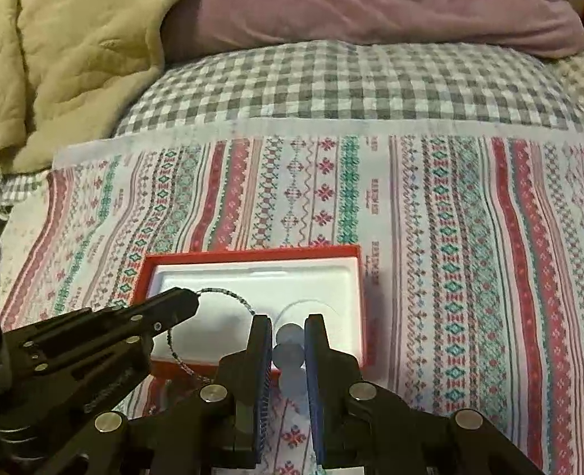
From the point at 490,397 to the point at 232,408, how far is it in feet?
0.767

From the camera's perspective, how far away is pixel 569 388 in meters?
0.194

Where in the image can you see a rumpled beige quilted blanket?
(63,44)

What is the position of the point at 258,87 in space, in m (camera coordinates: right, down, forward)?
(-0.046, -0.202, 0.435)

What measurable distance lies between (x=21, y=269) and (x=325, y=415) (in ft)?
1.768

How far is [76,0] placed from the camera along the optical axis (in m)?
0.526

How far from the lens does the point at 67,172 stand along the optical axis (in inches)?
17.73

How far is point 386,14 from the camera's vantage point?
47.2 centimetres

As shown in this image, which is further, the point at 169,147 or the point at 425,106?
the point at 169,147

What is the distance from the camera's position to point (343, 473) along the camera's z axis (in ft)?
0.674

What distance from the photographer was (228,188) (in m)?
0.375

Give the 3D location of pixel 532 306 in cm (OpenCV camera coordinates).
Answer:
(20.8, 6.0, 24.3)

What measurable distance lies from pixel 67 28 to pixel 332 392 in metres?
0.828

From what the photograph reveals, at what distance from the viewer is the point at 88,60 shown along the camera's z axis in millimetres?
509

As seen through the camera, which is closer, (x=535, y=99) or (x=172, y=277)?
(x=172, y=277)

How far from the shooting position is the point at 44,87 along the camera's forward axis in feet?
1.773

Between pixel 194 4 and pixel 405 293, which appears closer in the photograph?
pixel 405 293

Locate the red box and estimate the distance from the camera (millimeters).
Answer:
(356, 252), 262 millimeters

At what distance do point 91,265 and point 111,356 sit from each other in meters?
0.260
